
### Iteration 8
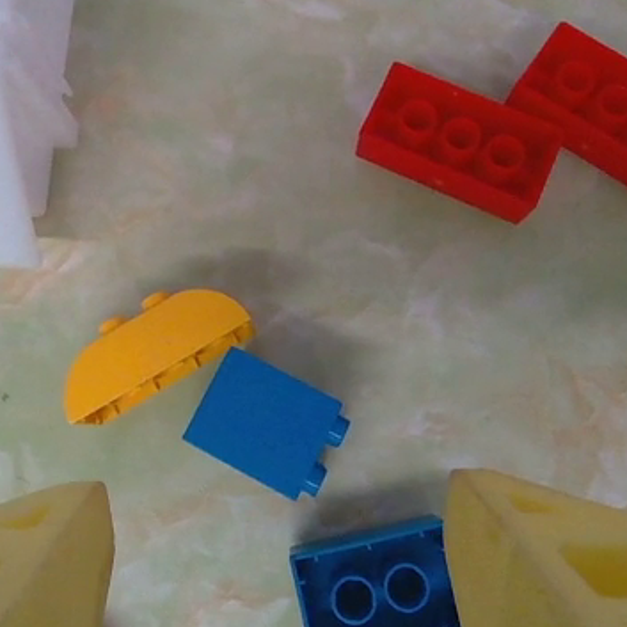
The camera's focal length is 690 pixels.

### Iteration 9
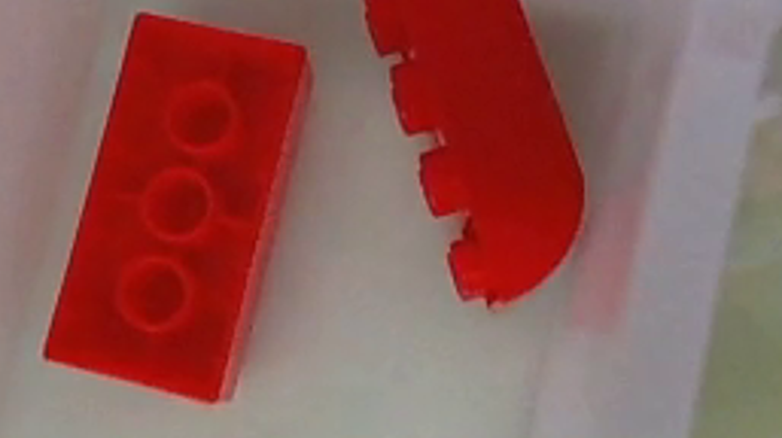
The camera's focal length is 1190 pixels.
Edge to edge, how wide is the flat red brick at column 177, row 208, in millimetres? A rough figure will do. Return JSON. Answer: {"value_mm": 33}
